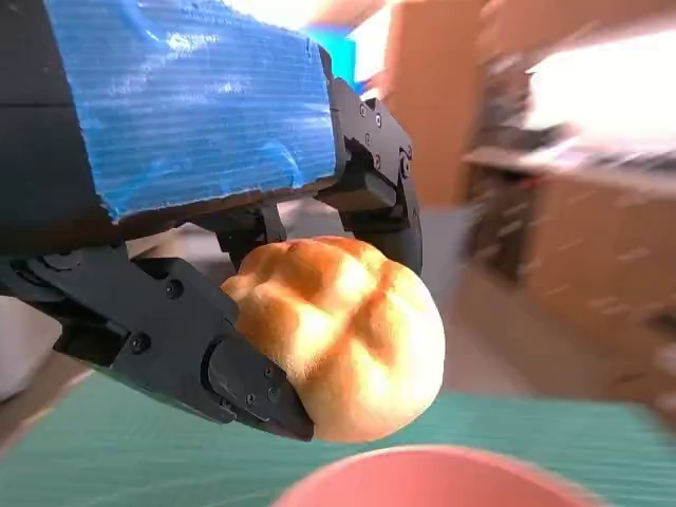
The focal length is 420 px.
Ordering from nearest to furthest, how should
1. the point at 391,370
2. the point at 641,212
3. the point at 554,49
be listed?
the point at 391,370 → the point at 641,212 → the point at 554,49

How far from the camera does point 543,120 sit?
9.112ft

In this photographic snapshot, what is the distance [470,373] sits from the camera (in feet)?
5.389

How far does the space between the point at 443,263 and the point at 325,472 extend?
80.6 cm

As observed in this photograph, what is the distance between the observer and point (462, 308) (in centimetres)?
226.6

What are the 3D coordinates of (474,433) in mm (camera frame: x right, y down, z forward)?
(128, 164, 381)

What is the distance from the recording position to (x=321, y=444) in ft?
1.157

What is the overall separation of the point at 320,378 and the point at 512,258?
281.6cm

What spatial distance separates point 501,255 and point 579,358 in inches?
42.93

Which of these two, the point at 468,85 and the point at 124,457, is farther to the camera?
the point at 468,85

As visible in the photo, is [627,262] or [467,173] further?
[467,173]

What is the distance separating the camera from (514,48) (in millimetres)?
2870

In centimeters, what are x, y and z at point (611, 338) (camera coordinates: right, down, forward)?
(126.7, 38.0, 189.3)

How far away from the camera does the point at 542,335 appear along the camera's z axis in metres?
2.022

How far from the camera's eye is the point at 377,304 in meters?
0.125

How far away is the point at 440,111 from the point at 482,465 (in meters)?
3.371

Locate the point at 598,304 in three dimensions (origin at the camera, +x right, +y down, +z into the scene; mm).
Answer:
(1261, 234, 1978)

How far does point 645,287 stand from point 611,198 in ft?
1.535

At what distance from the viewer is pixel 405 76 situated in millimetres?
3325

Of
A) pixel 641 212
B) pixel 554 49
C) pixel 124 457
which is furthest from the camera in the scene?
pixel 554 49

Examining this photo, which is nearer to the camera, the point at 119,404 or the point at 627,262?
the point at 119,404

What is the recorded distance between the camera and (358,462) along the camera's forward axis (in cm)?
20.9

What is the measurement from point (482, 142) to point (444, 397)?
10.491 ft
